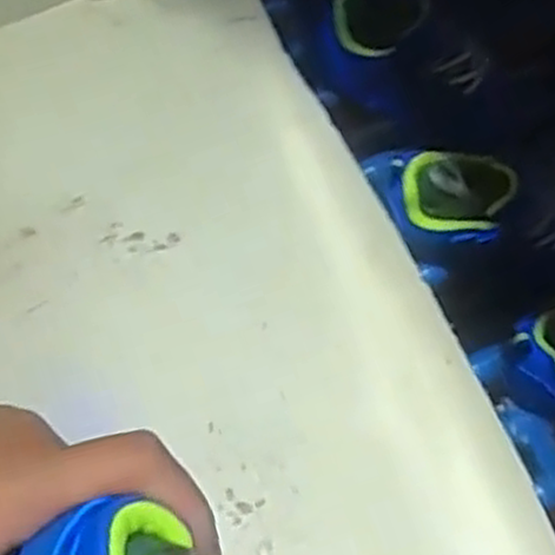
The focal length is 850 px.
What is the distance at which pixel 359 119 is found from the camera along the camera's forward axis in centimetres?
56.4

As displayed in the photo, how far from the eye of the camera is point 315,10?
1.823 ft

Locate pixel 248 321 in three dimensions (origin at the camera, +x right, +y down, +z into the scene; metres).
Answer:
(-0.016, 0.022, 0.445)

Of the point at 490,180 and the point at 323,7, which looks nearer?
the point at 490,180

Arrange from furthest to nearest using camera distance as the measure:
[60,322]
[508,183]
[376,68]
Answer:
[376,68] → [508,183] → [60,322]

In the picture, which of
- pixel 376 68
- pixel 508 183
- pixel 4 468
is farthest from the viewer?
pixel 376 68

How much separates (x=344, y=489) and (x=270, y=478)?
3.7 centimetres

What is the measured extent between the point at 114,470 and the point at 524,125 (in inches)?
16.19

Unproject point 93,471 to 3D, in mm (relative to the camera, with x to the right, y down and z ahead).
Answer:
(-54, 57, 248)

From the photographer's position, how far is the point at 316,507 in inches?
16.59

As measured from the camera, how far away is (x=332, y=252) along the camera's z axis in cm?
46.1

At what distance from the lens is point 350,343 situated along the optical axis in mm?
443

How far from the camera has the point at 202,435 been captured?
425 millimetres

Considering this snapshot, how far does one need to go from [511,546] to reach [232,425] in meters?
0.143

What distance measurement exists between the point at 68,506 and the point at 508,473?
0.823 feet

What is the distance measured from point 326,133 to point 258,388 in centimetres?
15.3

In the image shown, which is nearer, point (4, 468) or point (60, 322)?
point (4, 468)

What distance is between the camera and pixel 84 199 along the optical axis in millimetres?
459

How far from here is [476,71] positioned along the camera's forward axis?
53.6 cm

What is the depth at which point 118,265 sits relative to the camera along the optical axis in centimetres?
45.0

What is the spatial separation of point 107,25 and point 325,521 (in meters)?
0.307

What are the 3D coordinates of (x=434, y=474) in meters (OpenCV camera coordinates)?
(0.076, 0.096, 0.426)

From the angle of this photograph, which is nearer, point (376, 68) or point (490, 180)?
point (490, 180)
